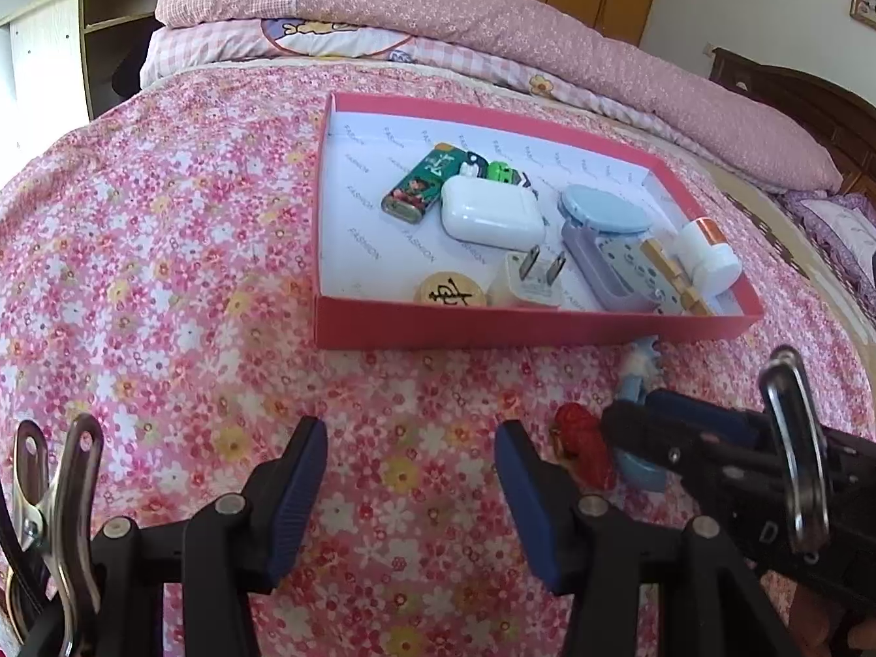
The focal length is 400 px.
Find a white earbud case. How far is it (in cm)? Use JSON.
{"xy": [487, 210], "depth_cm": 19.1}
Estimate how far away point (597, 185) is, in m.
0.28
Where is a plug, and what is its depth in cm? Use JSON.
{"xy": [533, 280], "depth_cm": 15.7}
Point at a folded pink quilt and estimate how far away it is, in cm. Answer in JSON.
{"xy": [458, 16], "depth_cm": 55.1}
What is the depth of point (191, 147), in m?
0.20
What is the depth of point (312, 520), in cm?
11.8
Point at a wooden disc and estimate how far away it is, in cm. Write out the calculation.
Position in the image: (448, 291)
Opposite edges: (418, 286), (482, 290)
Apparent size = √((482 - 418)² + (290 - 286)²) = 64 px
Actual size ≈ 2.8 cm
Distance from the camera = focal length · actual size / apparent size = 400 · 2.8 / 64 = 17.5 cm
